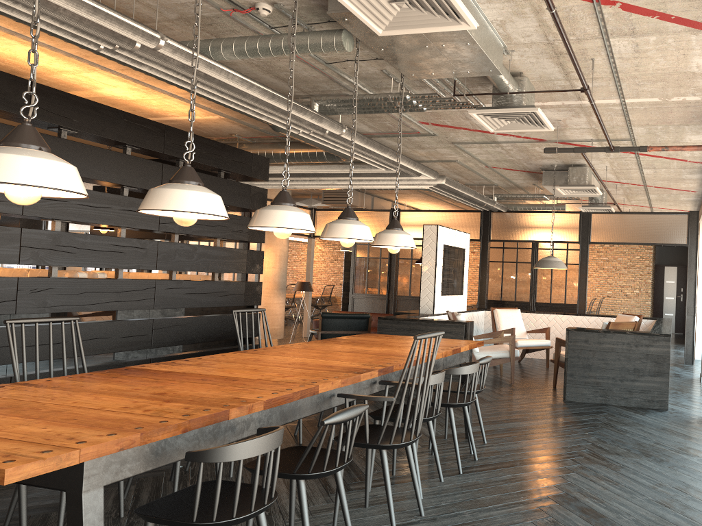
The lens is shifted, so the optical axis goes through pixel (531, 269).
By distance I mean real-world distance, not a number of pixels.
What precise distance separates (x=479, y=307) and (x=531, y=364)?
7.54 feet

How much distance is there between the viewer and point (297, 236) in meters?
16.5

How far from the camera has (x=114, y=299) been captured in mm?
5208

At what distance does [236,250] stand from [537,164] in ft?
13.7

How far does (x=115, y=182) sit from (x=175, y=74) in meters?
1.70

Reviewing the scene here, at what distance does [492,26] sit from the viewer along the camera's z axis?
12.9 ft

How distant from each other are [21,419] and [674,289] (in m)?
16.6

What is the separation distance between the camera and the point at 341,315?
8.17m

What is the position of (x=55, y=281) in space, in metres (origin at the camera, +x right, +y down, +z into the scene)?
(-3.93, 0.11, 4.71)

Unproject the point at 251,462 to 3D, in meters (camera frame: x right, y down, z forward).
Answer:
(-1.25, 0.87, 2.55)

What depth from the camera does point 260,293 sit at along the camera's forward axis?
7.05 metres

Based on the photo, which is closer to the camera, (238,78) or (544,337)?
(238,78)

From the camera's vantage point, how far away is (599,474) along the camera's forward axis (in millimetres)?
3988

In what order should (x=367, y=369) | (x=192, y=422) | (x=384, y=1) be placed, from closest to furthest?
(x=192, y=422), (x=384, y=1), (x=367, y=369)

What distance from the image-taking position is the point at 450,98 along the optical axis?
197 inches

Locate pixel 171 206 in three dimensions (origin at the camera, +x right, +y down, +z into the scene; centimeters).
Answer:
(-154, -27, 243)

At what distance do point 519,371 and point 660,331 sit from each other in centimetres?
264

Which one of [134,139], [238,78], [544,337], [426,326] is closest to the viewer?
[238,78]

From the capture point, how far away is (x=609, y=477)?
12.9ft

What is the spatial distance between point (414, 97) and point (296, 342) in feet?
25.1

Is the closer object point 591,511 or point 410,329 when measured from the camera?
point 591,511

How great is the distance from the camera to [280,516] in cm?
308

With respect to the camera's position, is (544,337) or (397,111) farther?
(544,337)
